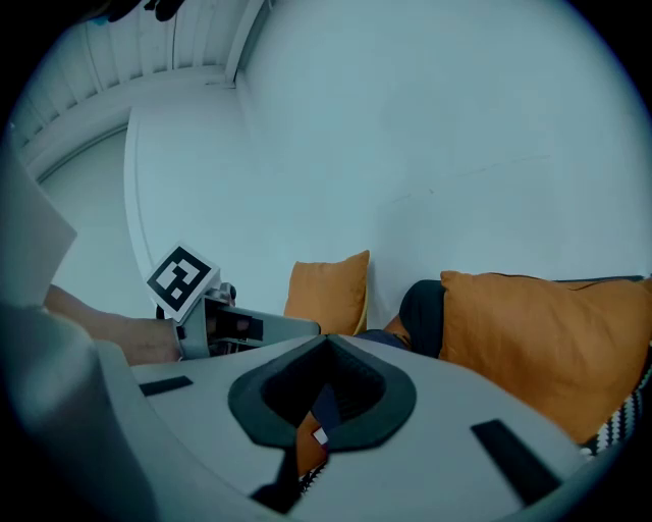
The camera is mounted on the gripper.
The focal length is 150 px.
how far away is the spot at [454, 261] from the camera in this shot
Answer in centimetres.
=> 38.9
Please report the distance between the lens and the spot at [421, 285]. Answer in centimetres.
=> 47.6
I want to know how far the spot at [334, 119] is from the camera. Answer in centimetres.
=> 50.2
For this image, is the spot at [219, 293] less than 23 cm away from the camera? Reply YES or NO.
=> YES
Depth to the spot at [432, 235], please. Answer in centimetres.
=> 42.2
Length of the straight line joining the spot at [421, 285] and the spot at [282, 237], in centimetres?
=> 95.5
